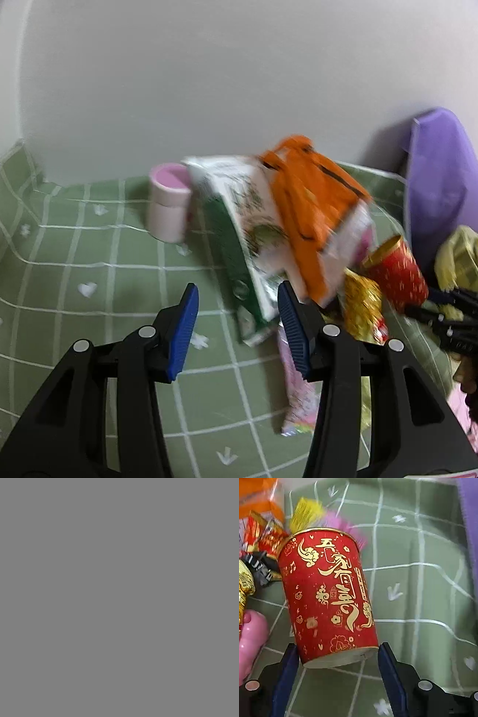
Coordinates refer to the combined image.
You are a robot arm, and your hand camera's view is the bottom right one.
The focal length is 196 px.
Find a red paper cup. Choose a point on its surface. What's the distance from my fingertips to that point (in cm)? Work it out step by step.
Where the fingertips would meet: at (339, 652), depth ≈ 12.9 cm
Red paper cup: at (329, 595), depth ≈ 10.6 cm
Forward = object depth − fingertip depth = 10.6 − 12.9 = -2.3 cm
Right of the fingertips ≈ -0.5 cm
Down from the fingertips ≈ -3.8 cm
Straight-line distance = √(forward² + right² + down²) = √((-2.3)² + (-0.5)² + (-3.8)²) = 4.5 cm
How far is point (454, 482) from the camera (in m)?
0.167
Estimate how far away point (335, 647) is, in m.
0.098
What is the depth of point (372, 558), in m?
0.190
